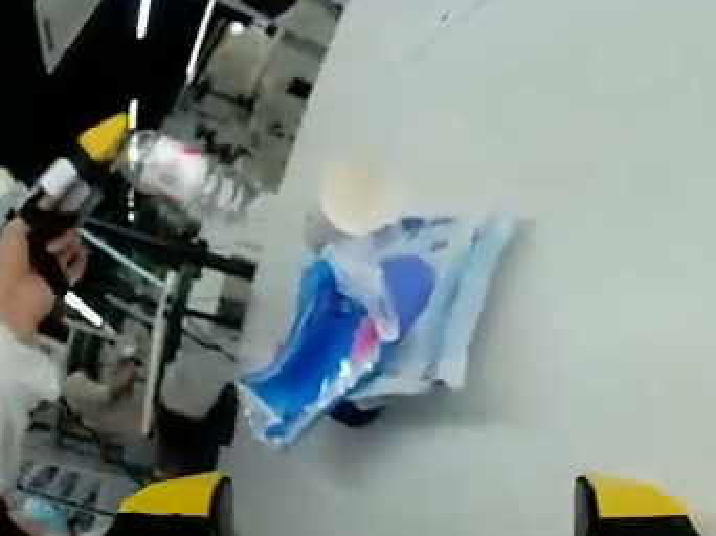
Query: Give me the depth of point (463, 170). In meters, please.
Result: ~0.293 meters
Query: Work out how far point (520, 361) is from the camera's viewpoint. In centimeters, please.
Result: ~19.7 centimeters
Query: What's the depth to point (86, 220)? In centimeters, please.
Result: ~72.0 centimeters
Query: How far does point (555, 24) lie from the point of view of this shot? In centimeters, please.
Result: ~24.4 centimeters
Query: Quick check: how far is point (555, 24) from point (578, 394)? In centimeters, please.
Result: ~23.7 centimeters
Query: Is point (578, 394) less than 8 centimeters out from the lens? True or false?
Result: False
